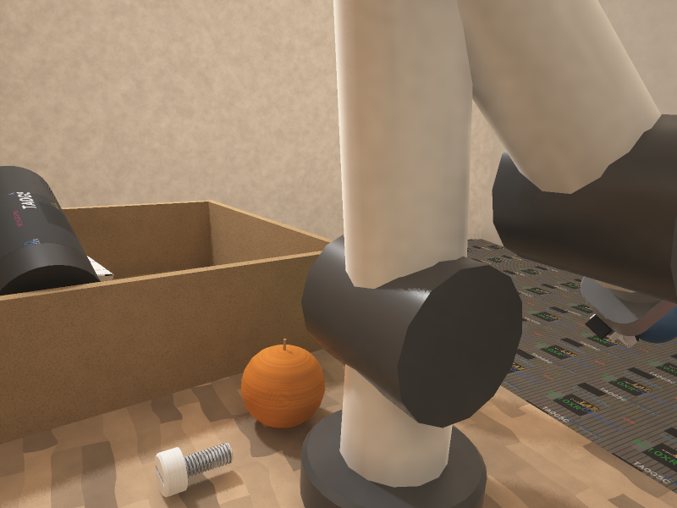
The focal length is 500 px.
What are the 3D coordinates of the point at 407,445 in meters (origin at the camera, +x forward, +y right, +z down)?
(0.321, 0.044, 0.123)

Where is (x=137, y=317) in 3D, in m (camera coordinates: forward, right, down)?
(0.449, -0.181, 0.057)

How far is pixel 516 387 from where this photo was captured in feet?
7.418

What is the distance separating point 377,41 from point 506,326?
18.4 centimetres

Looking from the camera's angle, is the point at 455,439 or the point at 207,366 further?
the point at 207,366

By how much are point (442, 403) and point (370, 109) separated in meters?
0.174

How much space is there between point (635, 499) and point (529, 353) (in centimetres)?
239.6

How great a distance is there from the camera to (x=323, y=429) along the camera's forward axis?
385mm

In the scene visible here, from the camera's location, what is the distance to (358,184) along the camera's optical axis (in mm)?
287

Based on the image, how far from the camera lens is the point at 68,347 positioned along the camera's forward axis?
41.8 centimetres

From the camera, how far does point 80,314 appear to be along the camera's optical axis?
1.370ft

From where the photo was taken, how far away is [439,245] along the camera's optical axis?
0.942 feet

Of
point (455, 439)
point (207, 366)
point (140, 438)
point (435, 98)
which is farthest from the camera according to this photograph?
point (207, 366)

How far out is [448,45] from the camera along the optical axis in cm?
25.6

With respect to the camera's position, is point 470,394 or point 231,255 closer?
point 470,394

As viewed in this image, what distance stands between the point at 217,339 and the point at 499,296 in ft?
1.012

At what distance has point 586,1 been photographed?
0.249m
